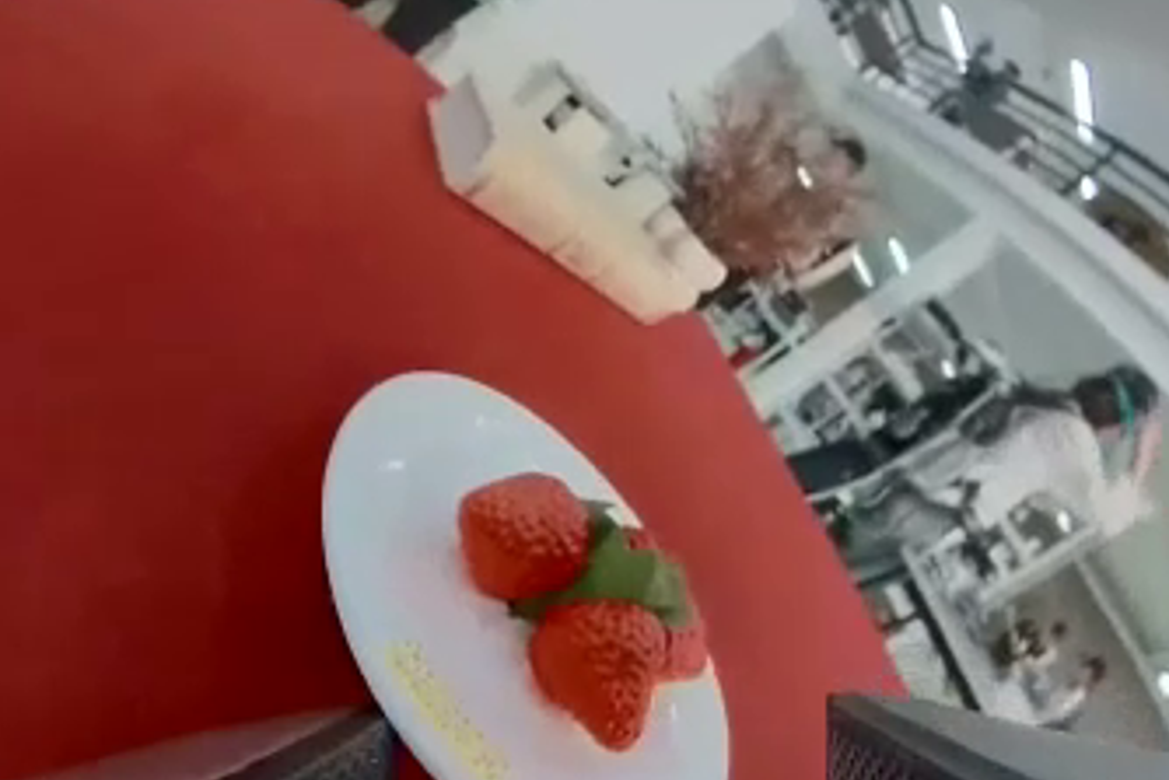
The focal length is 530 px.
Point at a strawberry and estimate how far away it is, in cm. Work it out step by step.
Location: (596, 652)
Endpoints: (528, 647), (652, 685)
Size in pixels = √((652 - 528)² + (685 - 647)²) = 130 px
Actual size ≈ 3.2 cm
Distance = focal length · actual size / size in pixels = 530 · 3.2 / 130 = 13.0 cm
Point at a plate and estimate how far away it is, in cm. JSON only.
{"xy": [435, 648], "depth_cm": 11.3}
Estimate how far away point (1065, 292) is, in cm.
257.5
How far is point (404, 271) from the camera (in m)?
0.21
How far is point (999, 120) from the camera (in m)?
3.46
